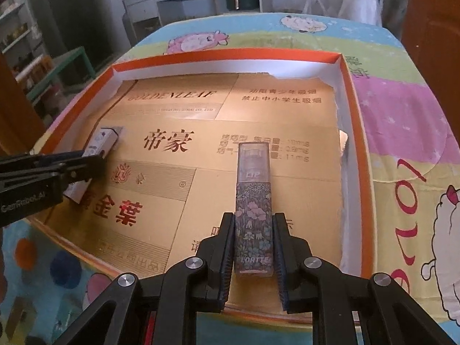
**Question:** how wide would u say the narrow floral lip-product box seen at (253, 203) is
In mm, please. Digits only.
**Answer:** 20

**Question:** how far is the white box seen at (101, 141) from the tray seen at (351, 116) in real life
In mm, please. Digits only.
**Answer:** 217

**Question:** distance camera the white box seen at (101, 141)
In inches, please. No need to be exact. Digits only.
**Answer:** 7

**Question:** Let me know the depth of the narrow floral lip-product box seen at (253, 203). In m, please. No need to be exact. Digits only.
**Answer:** 0.12

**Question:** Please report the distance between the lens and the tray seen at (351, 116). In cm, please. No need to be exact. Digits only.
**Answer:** 16

